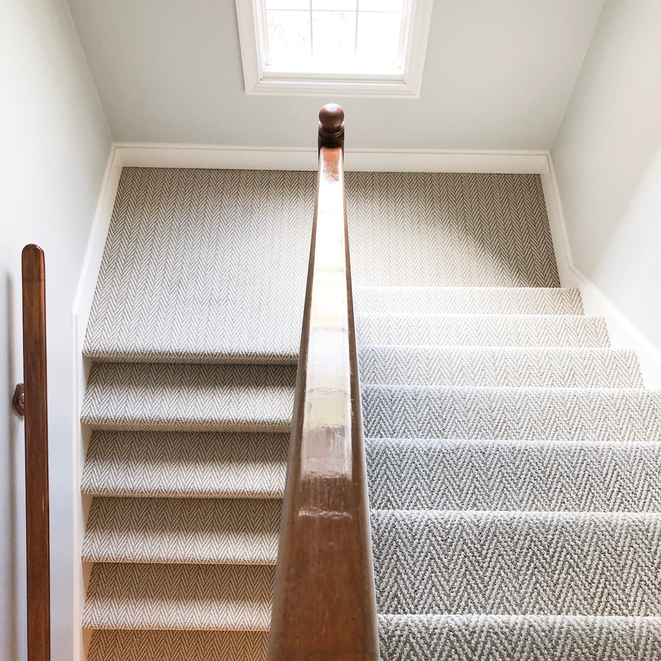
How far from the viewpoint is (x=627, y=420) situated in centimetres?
162

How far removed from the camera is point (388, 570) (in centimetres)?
106

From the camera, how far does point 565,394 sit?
1.66 m

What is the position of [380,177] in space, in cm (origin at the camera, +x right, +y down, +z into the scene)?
(28, -85, 304)

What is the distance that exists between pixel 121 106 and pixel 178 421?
64.0 inches

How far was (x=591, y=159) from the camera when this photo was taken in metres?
2.48

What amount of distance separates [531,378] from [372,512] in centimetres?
94

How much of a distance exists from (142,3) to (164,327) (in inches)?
56.0

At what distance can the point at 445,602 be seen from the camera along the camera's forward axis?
102 centimetres

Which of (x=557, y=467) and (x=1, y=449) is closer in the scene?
(x=557, y=467)

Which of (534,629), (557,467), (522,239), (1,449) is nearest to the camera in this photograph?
(534,629)

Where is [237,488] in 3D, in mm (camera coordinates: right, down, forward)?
(-375, 638, 2209)

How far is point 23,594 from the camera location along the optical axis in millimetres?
1838

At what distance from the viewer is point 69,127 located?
233 centimetres

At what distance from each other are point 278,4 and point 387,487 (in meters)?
2.34

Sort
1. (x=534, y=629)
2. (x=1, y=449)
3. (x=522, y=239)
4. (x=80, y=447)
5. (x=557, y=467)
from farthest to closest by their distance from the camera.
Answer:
(x=522, y=239)
(x=80, y=447)
(x=1, y=449)
(x=557, y=467)
(x=534, y=629)

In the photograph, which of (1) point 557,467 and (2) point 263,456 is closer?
(1) point 557,467

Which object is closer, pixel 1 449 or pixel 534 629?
pixel 534 629

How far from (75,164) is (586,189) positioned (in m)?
2.30

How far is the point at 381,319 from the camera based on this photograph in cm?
219

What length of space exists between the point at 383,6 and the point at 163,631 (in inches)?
119

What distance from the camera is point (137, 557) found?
2.22 metres

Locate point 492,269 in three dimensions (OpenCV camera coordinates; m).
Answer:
(0.82, -0.31, 2.75)
